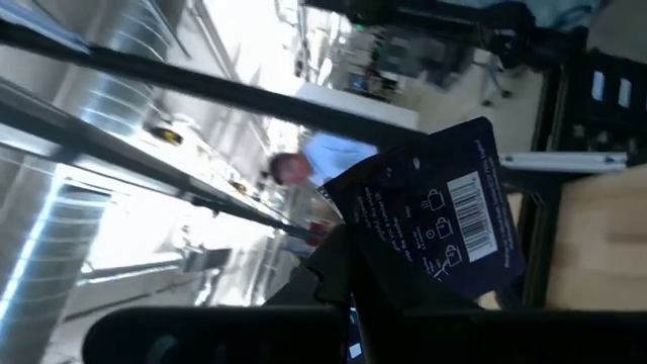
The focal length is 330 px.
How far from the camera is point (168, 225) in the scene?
3666mm

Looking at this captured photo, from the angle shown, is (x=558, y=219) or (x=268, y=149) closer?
(x=558, y=219)

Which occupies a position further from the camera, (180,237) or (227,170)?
(227,170)

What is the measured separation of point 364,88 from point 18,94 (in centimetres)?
403.9

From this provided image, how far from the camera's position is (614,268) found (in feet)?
1.289

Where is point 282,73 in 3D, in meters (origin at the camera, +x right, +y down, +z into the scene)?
(-0.656, -1.691, 4.933)

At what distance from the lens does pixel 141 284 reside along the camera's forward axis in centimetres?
354.6

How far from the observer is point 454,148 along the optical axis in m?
0.114

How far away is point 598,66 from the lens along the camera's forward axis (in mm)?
573

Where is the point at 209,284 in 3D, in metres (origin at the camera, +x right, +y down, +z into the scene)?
(-1.705, 1.454, 4.784)

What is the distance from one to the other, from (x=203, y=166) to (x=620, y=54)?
4205mm

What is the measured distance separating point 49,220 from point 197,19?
241.3cm

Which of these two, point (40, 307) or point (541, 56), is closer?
point (541, 56)

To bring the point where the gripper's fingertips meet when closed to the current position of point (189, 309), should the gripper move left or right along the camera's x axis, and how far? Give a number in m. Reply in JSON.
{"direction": "left", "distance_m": 0.025}

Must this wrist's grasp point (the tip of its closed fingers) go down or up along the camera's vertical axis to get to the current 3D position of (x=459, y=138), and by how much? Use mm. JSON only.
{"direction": "up", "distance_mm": 36}

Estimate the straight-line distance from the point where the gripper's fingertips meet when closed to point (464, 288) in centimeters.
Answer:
4.6

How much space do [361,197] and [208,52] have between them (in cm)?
414.5

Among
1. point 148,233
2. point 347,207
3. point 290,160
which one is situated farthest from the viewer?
point 148,233

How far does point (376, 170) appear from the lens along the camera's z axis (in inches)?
4.24

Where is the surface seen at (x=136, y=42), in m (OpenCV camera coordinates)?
(-1.496, -1.127, 2.566)

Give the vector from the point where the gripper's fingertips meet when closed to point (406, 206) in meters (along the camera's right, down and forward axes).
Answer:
(0.017, -0.012, 0.001)

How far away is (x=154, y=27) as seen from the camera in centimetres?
261.4

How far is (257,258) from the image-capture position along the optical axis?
5.256 metres

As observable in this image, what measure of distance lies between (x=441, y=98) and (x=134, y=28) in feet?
12.820

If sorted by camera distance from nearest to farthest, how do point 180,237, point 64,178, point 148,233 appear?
point 64,178 < point 148,233 < point 180,237

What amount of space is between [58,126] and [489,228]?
2.200 meters

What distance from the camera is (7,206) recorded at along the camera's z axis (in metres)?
2.011
